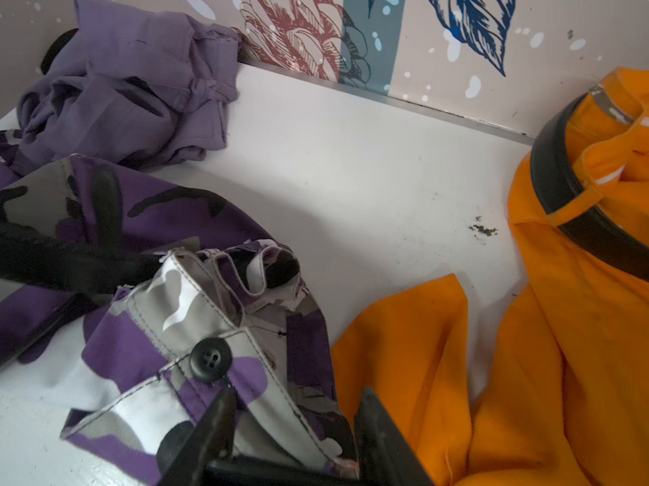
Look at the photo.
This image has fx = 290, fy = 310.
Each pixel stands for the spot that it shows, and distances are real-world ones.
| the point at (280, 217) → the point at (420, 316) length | 7.5 inches |
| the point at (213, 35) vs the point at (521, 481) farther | the point at (213, 35) |
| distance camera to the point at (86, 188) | 9.8 inches |
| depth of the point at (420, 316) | 11.7 inches |
